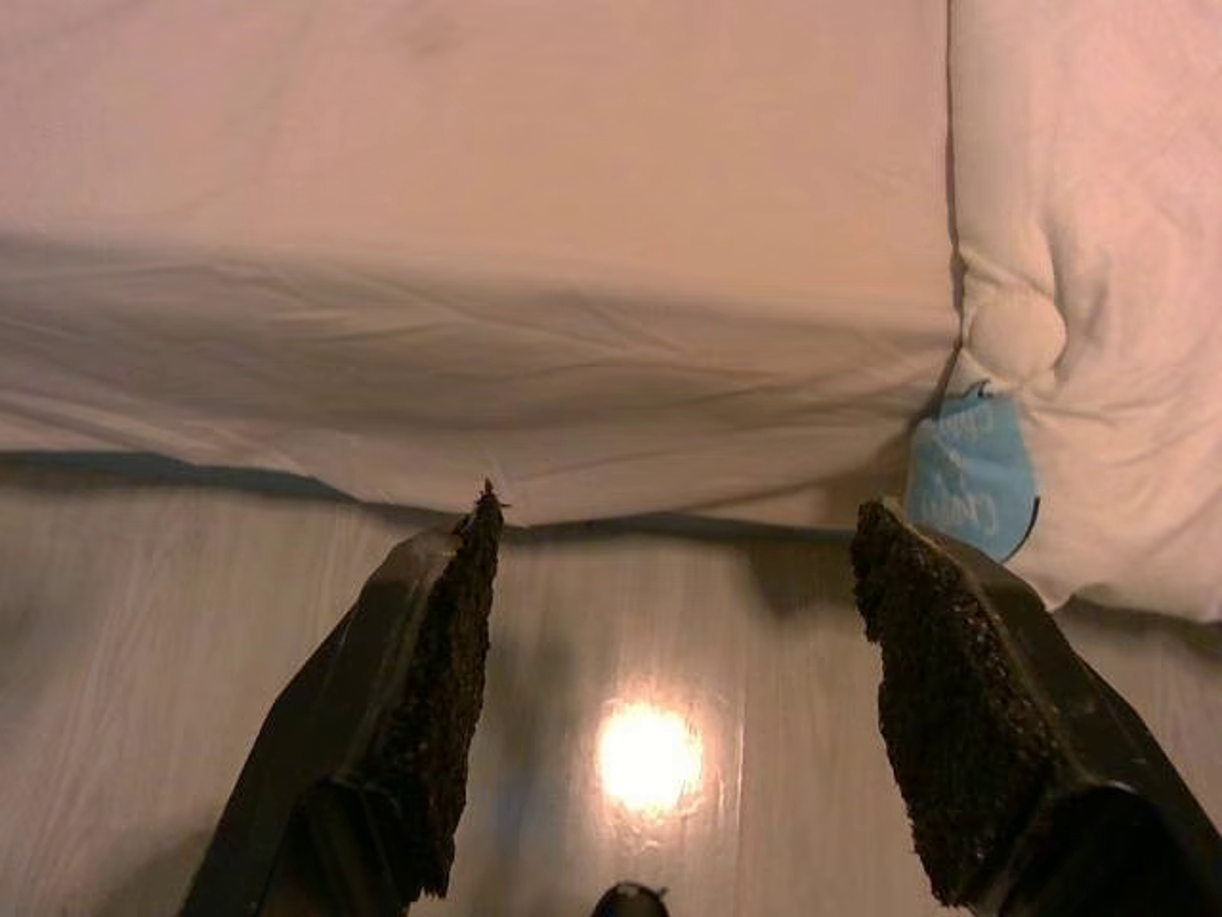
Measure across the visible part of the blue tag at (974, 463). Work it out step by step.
True size ≈ 6.1 cm
Opposite edges: (914, 435), (1040, 495)
Apparent size = √((1040 − 914)² + (495 − 435)²) = 140 px
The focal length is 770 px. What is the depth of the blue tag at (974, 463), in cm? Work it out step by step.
Depth = focal length × true size / apparent size = 770 × 6.1 / 140 = 33.5 cm
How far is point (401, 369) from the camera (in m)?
0.39
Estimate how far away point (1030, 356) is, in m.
0.31
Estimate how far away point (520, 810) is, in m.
0.65
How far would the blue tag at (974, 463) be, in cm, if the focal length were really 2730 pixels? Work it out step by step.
Depth = focal length × true size / apparent size = 2730 × 6.1 / 140 = 119.0 cm
